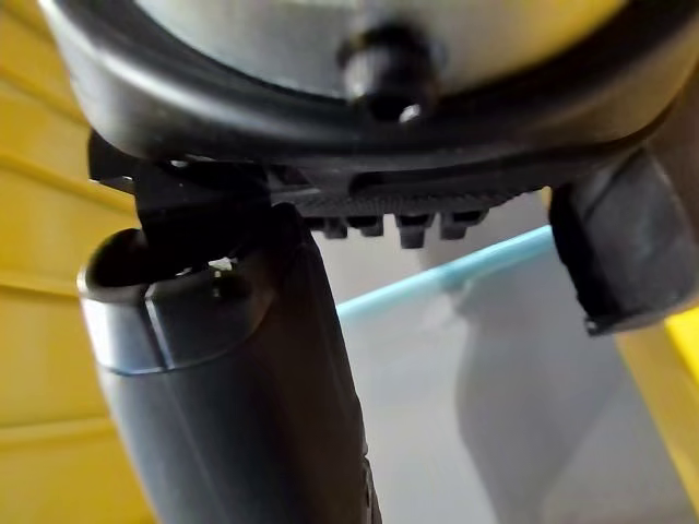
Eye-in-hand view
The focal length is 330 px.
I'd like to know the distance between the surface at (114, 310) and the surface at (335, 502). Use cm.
About 6.4 cm, straight-line.

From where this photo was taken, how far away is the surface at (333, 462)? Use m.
That's 0.077 m.

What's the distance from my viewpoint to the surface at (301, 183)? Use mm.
Depth: 75 mm.

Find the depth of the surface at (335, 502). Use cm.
7.7 cm from the camera.

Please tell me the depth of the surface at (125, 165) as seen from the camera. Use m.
0.074 m or so.

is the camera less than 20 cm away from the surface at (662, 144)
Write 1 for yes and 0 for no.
1

